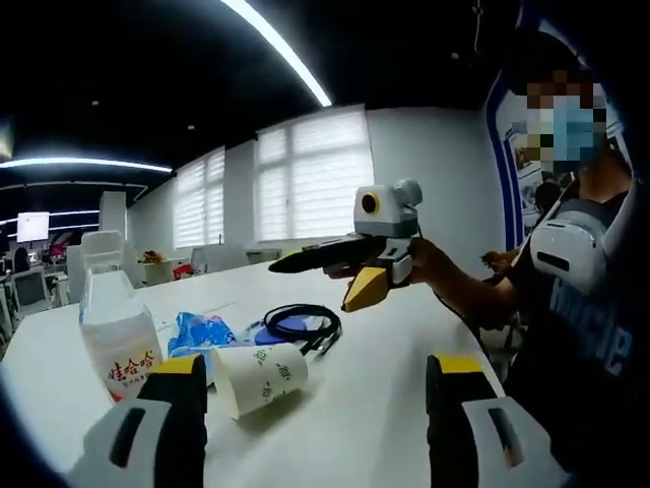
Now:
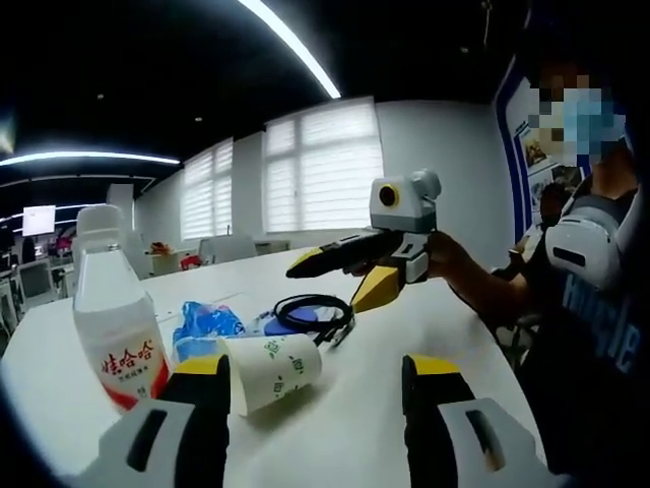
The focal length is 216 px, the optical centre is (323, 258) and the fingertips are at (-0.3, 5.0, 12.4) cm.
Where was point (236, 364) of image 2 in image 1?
[226, 371]
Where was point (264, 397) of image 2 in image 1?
[254, 401]
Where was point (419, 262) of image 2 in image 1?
[404, 264]
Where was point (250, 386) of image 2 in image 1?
[240, 392]
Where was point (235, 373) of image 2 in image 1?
[225, 379]
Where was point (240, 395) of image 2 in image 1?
[231, 400]
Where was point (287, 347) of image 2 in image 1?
[274, 356]
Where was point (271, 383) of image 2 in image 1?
[260, 389]
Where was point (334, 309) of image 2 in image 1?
[322, 318]
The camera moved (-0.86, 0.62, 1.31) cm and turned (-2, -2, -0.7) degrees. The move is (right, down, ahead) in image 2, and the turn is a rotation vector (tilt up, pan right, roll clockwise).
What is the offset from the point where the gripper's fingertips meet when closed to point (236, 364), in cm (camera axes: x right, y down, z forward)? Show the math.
Match in image 1: (226, 371)
Lens distortion: too large to triangulate
Depth ≈ 13.3 cm
Right of the camera ≈ -6.3 cm
Down from the camera ≈ 7.6 cm
Offset = (right, down, depth) - fingertips = (-6.3, 7.6, 13.3) - (-0.3, 5.0, 12.4) = (-6.0, 2.6, 0.9) cm
Would the fingertips close on that exact spot? no
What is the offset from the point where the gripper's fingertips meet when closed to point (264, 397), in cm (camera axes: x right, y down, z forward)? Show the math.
Match in image 1: (254, 401)
Lens distortion: too large to triangulate
Depth ≈ 13.7 cm
Right of the camera ≈ -4.6 cm
Down from the camera ≈ 10.6 cm
Offset = (right, down, depth) - fingertips = (-4.6, 10.6, 13.7) - (-0.3, 5.0, 12.4) = (-4.3, 5.6, 1.3) cm
Would the fingertips close on that exact spot? no
